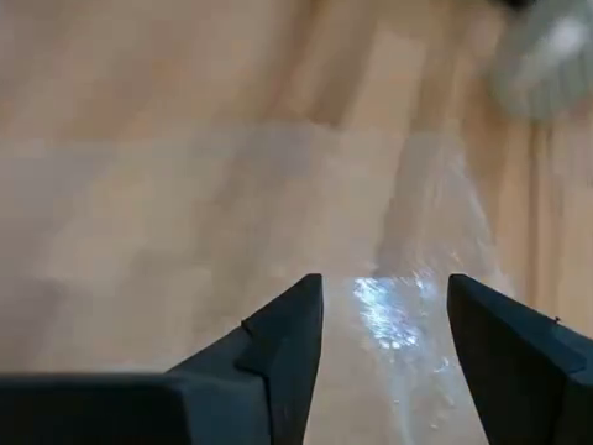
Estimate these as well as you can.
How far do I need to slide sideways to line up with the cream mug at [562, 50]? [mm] right by 145mm
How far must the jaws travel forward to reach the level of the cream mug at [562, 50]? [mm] about 226mm
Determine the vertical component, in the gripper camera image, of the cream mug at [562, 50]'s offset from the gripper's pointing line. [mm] up by 78mm
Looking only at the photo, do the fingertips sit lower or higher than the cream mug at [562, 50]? lower
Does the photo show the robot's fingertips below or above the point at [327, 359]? above
